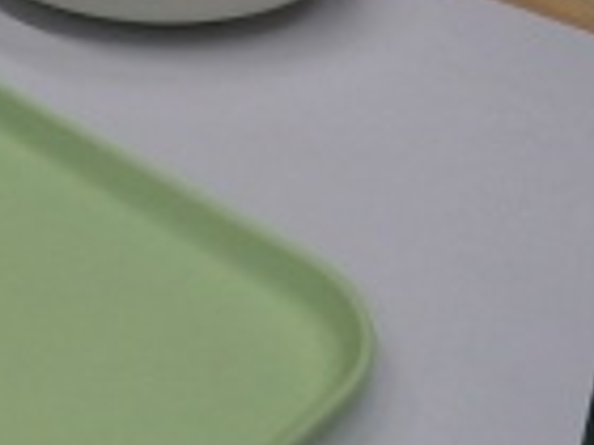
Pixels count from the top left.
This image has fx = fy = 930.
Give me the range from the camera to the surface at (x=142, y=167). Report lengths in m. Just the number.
0.269
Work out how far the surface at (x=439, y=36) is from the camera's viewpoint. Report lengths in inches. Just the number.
16.0
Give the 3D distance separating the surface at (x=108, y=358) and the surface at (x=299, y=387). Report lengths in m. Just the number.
0.047
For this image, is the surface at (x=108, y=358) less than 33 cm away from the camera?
yes
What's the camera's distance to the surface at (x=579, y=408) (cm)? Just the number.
23.7
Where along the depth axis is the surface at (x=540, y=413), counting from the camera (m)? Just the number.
0.234
